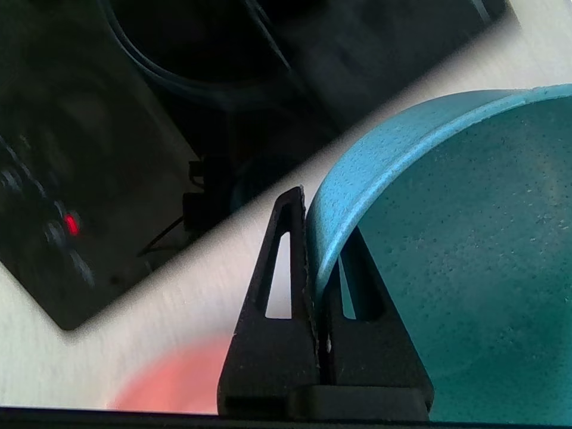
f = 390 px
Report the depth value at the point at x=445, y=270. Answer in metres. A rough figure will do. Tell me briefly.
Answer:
0.18 m, roughly.
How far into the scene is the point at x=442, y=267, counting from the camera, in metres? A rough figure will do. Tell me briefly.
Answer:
About 0.18 m from the camera.
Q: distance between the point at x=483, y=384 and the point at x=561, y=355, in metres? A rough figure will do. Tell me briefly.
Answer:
Just about 0.03 m.
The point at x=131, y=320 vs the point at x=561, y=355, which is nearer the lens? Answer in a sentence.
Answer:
The point at x=561, y=355 is in front.
